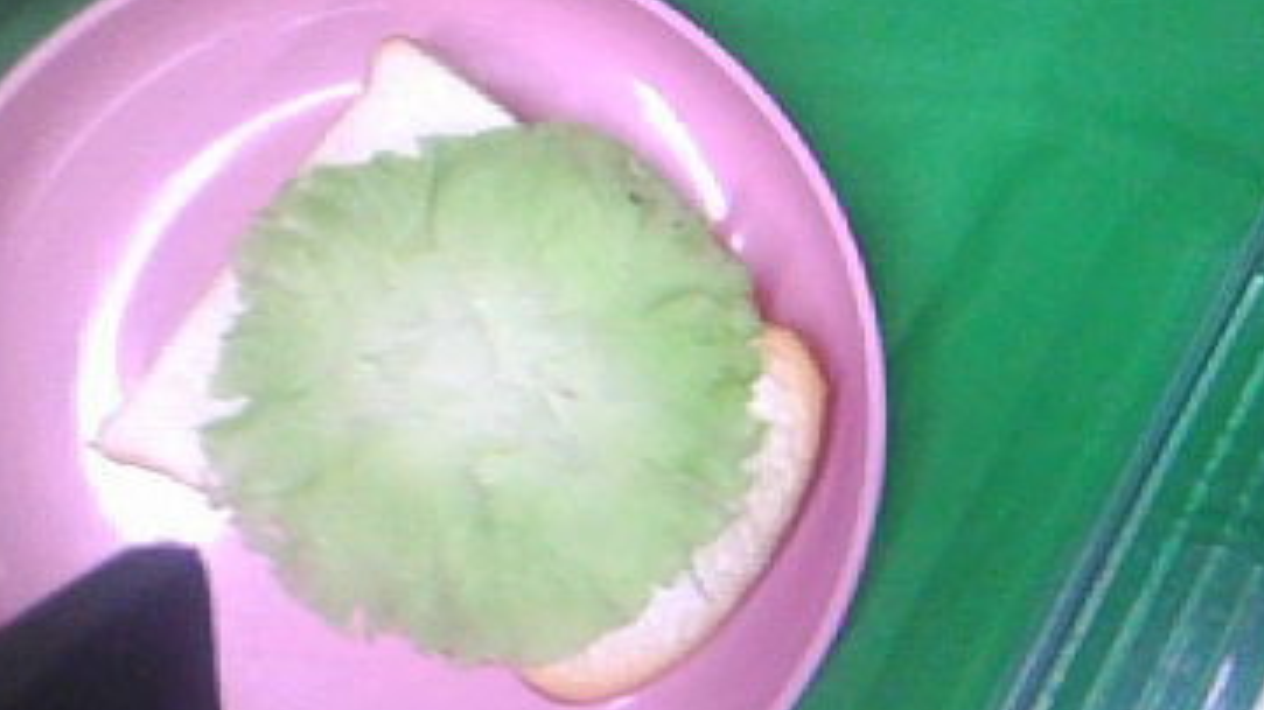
A grasp on the lettuce requires a jaw opening of about 10.9 centimetres.
The depth at the lettuce is 36.7 centimetres.
The bread at (411,99) appears at a camera distance of 37.0 centimetres.
